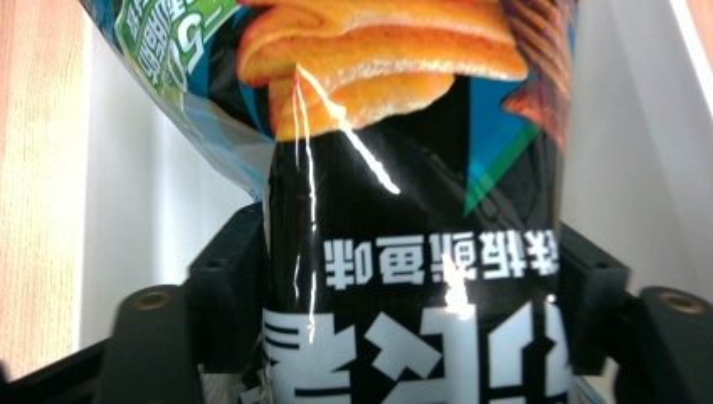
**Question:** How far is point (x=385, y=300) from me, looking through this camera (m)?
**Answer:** 0.051 m

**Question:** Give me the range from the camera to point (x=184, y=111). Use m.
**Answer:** 0.076 m

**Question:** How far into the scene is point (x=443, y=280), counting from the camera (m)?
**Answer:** 0.051 m

